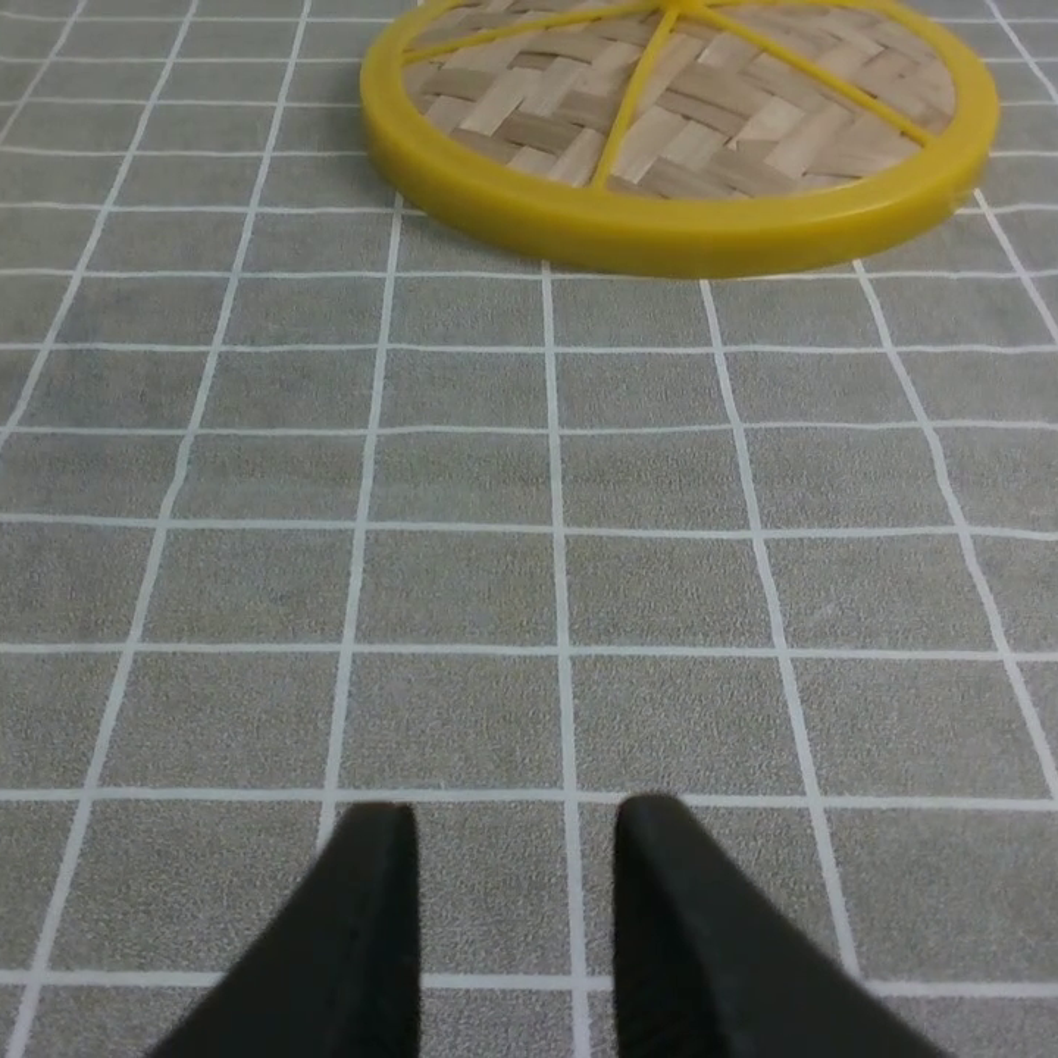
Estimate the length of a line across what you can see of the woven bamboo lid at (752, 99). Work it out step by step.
Real span ≈ 18.7 cm
Edges: (412, 99), (955, 99)
Span in pixels = 955 - 412 = 543 px
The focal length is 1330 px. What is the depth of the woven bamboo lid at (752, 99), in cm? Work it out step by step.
Distance from the camera = focal length · real span / span in pixels = 1330 · 18.7 / 543 = 45.8 cm
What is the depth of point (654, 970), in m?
0.099
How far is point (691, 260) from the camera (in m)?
0.413
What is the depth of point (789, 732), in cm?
28.1
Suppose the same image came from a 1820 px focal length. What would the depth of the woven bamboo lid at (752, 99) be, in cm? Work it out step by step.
Distance from the camera = focal length · real span / span in pixels = 1820 · 18.7 / 543 = 62.7 cm
